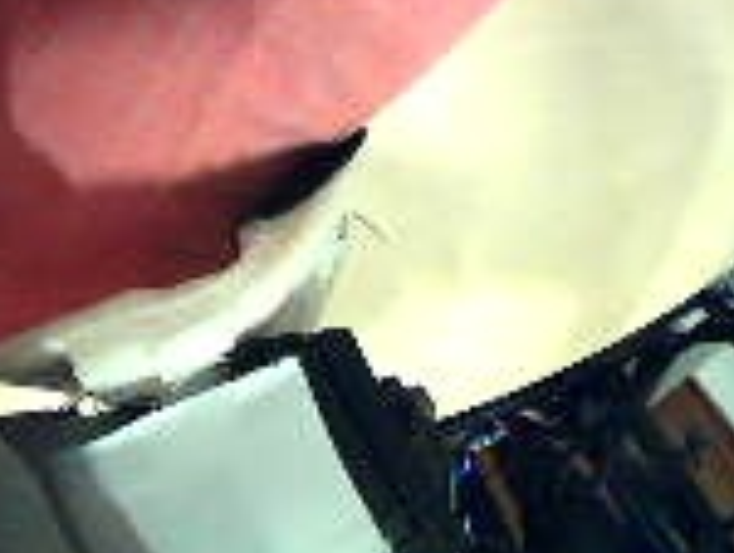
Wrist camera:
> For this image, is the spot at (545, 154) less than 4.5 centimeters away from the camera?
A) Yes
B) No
B) No
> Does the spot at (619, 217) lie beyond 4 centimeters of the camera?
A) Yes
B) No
A) Yes
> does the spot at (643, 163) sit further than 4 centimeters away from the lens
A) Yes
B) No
A) Yes
